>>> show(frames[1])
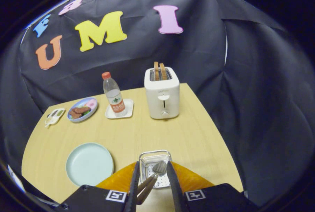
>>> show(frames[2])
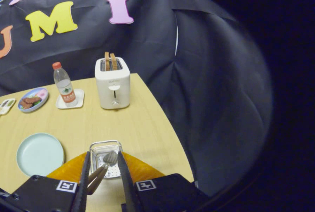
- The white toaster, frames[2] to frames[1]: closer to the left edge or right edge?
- right edge
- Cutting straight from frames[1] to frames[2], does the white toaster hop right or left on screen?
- left
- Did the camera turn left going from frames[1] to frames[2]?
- no
